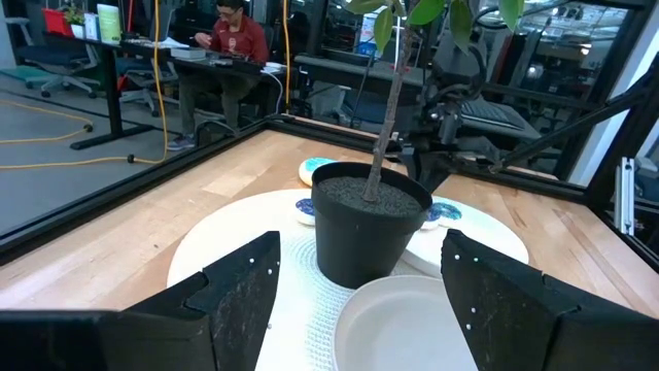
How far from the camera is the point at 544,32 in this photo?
10.227 feet

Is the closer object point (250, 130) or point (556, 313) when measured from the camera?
point (556, 313)

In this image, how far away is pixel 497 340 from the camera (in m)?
0.08

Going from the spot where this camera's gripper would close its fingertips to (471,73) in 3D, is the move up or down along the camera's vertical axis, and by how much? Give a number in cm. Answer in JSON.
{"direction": "up", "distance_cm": 16.1}

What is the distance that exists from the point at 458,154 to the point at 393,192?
5.49 inches

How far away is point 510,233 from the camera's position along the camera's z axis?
46.3 centimetres

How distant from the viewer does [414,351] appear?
279mm

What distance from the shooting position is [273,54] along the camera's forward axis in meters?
2.33

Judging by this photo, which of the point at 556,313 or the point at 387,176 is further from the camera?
the point at 387,176

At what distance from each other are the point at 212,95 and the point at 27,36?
2.54 metres

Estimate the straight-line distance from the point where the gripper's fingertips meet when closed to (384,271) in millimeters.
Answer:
238

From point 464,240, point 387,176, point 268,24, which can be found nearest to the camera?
point 464,240

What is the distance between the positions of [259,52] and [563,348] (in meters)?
2.32

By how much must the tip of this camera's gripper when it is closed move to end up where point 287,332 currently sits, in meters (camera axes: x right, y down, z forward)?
(-0.048, 0.101, 0.170)

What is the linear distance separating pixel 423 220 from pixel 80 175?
2397 mm

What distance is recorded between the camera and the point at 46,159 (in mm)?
2164

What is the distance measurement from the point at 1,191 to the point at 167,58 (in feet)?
3.77

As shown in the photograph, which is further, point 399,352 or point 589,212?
point 589,212

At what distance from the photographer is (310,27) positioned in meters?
1.15

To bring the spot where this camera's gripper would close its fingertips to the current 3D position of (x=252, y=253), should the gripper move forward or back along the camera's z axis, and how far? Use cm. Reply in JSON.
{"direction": "back", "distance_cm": 2.6}

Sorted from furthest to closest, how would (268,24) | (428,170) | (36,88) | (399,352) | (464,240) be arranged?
(36,88) > (268,24) > (428,170) > (399,352) > (464,240)

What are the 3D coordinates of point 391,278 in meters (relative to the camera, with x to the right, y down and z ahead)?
(0.059, 0.088, 0.329)

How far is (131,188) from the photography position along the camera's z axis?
0.43 metres

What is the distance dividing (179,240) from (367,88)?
874 mm

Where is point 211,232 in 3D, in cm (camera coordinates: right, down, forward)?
(-13.9, 5.0, 38.4)

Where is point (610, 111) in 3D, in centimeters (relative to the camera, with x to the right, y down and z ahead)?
(52.5, -14.7, 62.3)

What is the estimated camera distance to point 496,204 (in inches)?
24.26
